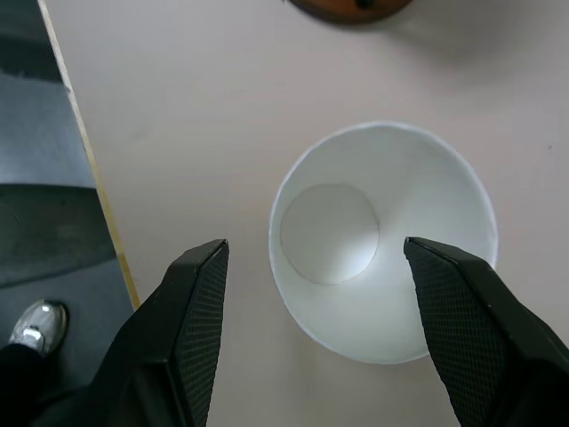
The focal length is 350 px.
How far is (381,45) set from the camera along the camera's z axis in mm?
200

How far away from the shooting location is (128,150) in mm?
189

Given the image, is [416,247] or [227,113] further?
[227,113]

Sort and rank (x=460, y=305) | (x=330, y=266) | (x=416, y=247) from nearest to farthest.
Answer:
(x=460, y=305)
(x=416, y=247)
(x=330, y=266)

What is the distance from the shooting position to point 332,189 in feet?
0.619

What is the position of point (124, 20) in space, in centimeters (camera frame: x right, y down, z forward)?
(-8.5, -10.6, 19.0)

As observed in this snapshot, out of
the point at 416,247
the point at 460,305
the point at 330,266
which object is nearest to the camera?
the point at 460,305

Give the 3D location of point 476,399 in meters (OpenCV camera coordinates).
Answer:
(0.039, 0.037, 0.068)

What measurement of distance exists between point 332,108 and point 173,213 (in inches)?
4.17

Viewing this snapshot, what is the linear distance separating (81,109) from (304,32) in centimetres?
13.0

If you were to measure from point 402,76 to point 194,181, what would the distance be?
5.20 inches

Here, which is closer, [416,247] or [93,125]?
[416,247]

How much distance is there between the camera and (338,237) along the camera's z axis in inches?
7.43

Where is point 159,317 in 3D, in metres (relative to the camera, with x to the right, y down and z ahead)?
(-0.022, 0.019, 0.065)

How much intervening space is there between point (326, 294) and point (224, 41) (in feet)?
0.487

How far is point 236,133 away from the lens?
0.636 ft

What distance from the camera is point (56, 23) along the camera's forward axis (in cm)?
18.8

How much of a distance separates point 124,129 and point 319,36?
0.396ft

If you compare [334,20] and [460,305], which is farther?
[334,20]

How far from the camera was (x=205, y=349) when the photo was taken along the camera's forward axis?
7.6 cm

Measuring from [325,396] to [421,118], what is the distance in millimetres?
161

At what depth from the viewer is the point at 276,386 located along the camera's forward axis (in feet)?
0.594

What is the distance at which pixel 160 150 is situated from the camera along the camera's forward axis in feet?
0.624
